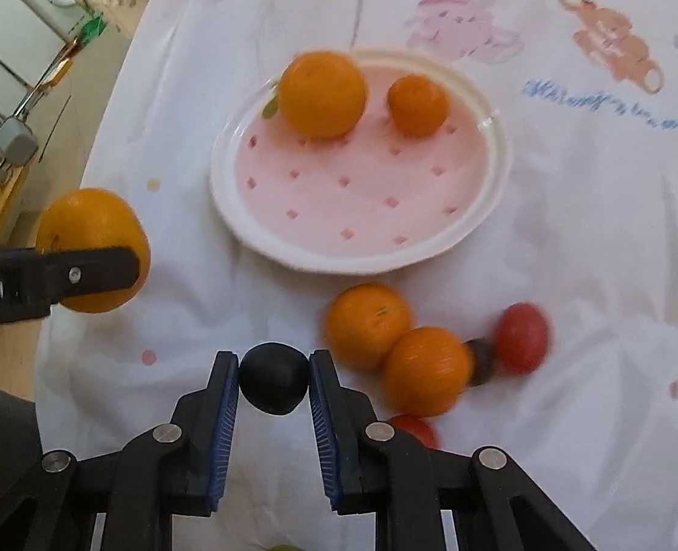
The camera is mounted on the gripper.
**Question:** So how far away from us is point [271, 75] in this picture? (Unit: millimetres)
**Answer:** 284 mm.

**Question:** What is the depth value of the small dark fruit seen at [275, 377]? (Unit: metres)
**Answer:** 0.111 m.

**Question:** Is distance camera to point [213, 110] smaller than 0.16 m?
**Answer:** No.

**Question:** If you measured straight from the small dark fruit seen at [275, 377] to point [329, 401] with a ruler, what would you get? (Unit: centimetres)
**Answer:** 2.7 cm.

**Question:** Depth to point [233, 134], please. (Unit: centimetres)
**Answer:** 25.1 cm.

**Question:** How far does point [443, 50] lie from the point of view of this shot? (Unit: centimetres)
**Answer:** 26.8 cm.

